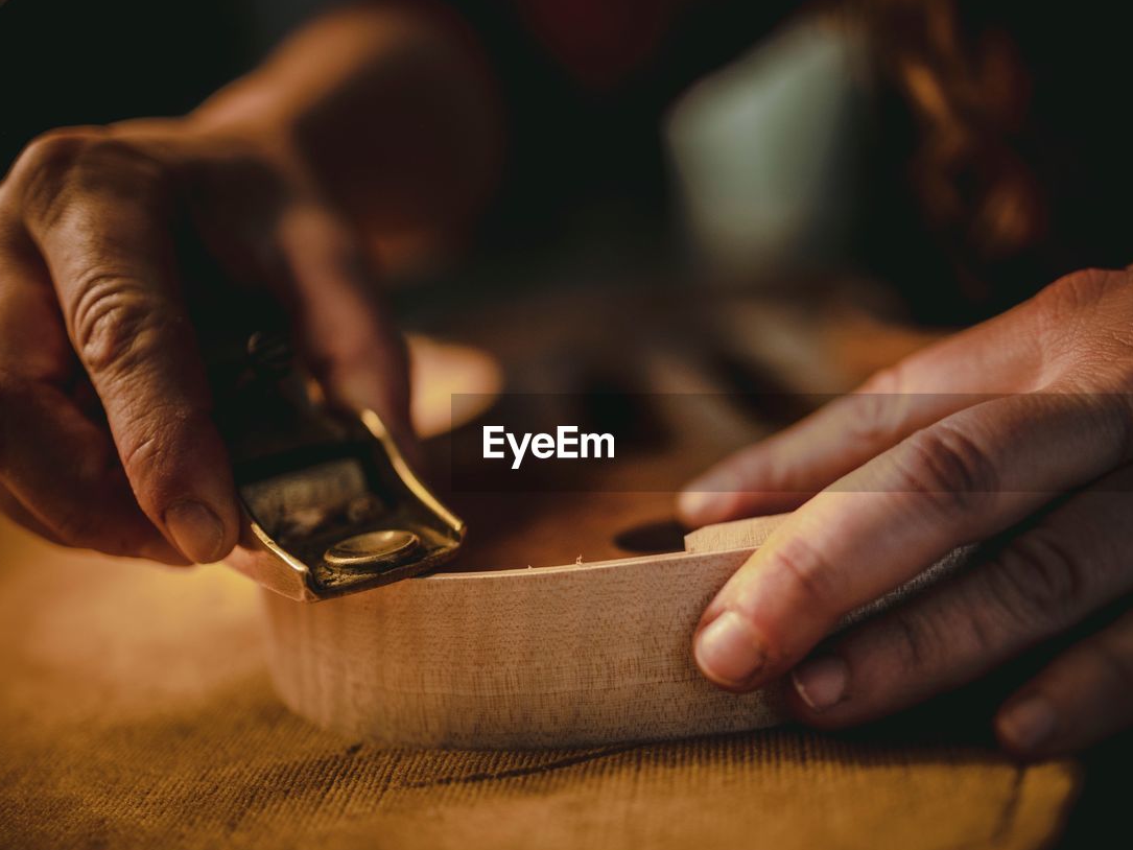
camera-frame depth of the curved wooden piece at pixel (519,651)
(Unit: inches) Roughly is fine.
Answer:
about 10 inches
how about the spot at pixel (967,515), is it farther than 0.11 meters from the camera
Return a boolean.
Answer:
true
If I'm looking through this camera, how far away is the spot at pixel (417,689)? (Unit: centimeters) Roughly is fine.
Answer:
about 26 centimeters
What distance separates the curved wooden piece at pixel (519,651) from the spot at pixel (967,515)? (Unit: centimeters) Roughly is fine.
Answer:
about 9 centimeters
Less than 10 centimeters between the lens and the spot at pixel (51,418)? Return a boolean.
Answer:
false
